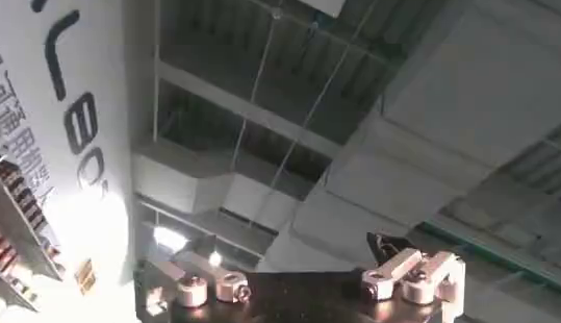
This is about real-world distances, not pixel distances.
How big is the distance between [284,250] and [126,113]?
11.857 ft

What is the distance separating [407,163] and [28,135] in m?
3.08

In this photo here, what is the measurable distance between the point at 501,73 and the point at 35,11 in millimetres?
2874

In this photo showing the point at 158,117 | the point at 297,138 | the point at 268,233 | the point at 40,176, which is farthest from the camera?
the point at 268,233

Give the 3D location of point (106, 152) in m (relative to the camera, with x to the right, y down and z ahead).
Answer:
(-2.299, -0.117, 4.520)

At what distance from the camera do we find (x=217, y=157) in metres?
5.85

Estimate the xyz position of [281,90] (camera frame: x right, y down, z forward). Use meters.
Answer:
(0.011, -0.898, 4.350)

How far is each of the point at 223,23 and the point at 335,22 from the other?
1.54m

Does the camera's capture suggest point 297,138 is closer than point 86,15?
No

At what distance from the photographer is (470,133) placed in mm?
2371

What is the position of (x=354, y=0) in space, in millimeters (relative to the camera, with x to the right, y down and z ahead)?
(737, -1605, 3425)

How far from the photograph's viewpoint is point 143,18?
361.9 centimetres

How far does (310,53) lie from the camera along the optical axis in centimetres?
418.8

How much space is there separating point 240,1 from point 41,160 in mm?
2725

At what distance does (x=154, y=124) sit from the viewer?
5.28 metres

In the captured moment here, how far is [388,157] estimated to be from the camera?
9.401ft

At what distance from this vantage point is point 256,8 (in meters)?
4.06

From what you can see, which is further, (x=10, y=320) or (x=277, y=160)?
(x=277, y=160)

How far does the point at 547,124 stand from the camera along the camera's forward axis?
6.966 feet

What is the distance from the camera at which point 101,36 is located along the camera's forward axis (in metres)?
3.04

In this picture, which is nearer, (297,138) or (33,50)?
(33,50)

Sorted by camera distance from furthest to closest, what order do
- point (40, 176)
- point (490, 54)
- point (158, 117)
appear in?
point (158, 117) → point (40, 176) → point (490, 54)

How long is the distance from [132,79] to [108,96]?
0.48 meters
